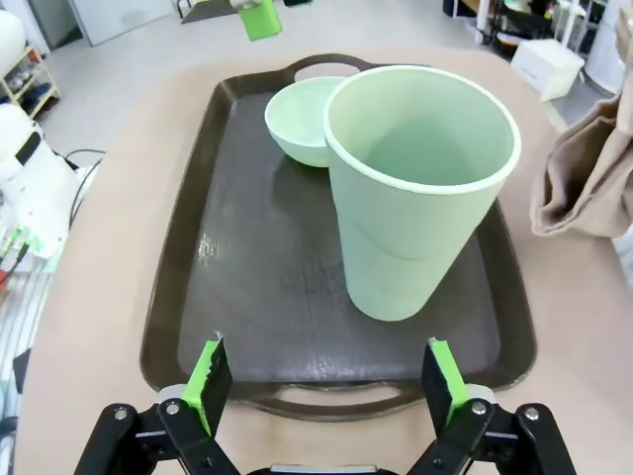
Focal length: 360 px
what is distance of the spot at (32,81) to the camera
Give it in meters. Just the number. 2.002
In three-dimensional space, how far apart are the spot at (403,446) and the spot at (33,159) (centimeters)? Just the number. 58.3
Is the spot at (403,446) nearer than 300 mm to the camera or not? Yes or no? Yes
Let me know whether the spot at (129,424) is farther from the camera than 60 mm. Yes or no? Yes
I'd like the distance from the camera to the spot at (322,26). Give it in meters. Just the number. 2.404
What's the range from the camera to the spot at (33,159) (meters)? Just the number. 0.401
